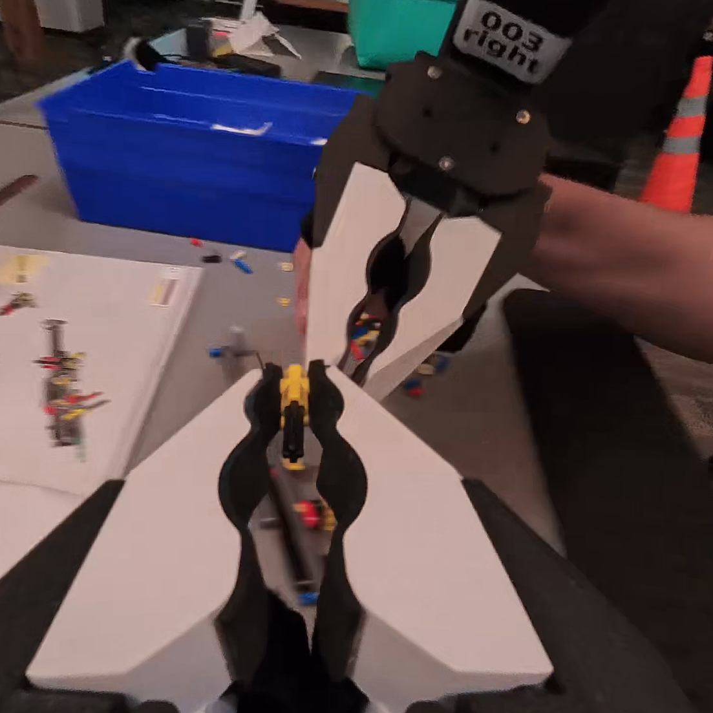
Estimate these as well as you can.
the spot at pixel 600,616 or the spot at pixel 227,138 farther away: spot at pixel 227,138
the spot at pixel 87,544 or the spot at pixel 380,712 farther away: spot at pixel 380,712
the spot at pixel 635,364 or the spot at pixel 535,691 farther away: spot at pixel 635,364
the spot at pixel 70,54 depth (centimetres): 403.1
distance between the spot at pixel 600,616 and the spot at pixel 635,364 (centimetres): 38.4
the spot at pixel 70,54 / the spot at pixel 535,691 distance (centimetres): 504.2
